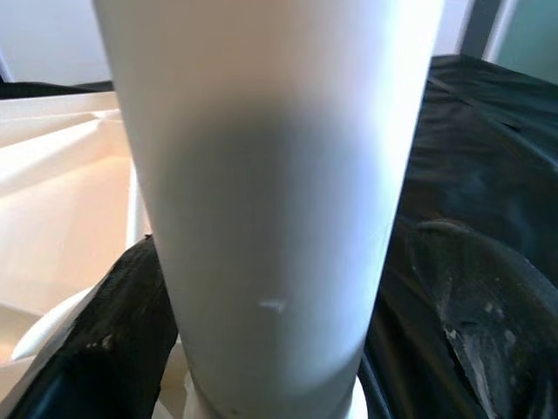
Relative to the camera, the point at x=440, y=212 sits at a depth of 24.9 centimeters.
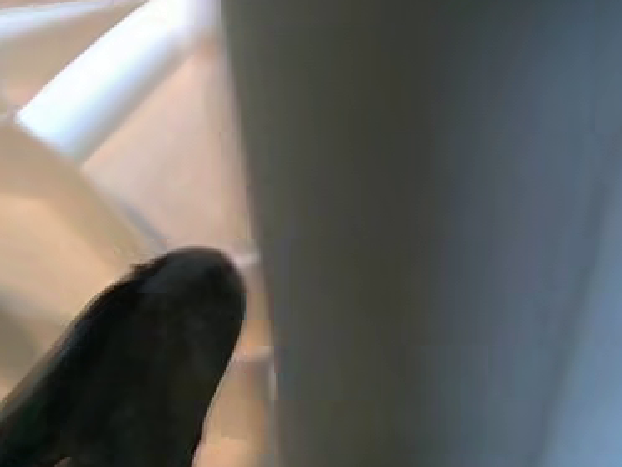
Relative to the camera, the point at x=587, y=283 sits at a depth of 4.9 centimeters.
